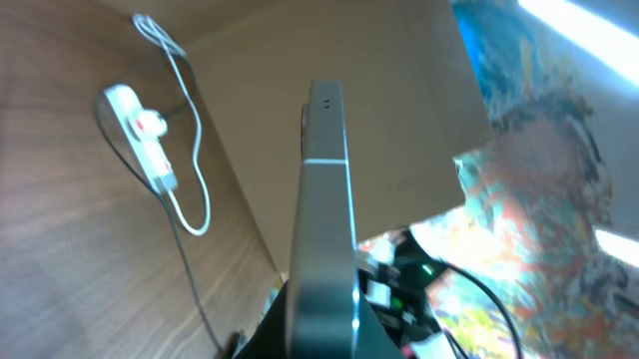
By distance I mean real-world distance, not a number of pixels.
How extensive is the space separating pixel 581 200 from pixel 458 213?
903mm

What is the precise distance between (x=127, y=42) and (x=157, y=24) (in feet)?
0.52

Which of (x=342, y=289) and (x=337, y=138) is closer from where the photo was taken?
(x=342, y=289)

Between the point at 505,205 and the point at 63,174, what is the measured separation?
8.687 ft

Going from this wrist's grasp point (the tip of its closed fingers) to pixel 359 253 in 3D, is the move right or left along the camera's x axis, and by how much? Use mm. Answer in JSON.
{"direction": "right", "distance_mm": 40}

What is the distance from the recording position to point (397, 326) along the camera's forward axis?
33.2 cm

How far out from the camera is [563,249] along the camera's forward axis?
2.45 metres

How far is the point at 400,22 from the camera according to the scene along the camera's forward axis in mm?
911

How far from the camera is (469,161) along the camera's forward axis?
7.794 ft

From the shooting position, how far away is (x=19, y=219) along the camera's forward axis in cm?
35.0

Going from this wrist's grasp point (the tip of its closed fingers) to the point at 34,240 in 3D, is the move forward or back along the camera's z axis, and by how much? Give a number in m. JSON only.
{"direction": "forward", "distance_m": 0.262}

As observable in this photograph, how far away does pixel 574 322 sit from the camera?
2.55m

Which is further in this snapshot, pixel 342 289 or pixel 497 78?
pixel 497 78

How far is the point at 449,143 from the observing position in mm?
968

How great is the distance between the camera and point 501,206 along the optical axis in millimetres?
2418

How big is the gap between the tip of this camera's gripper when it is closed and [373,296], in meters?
0.26

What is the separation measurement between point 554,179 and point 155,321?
273.7cm

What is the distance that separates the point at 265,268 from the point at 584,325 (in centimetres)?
290.3

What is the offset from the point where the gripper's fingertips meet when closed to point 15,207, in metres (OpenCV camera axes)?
(-0.333, -0.003, 0.256)

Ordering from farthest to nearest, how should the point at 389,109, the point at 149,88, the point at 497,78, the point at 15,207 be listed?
the point at 497,78, the point at 389,109, the point at 149,88, the point at 15,207

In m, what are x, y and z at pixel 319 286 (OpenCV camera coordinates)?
(0.000, 0.019, 0.059)

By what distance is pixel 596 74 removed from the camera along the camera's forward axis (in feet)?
7.25

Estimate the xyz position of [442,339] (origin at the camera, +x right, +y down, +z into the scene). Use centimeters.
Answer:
(16.5, 21.5, 43.2)

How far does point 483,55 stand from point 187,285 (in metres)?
2.40

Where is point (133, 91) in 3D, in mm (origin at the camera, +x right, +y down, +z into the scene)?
(-349, -166, 599)

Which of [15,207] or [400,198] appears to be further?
[400,198]

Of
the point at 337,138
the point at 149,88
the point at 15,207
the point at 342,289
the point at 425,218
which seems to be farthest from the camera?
the point at 425,218
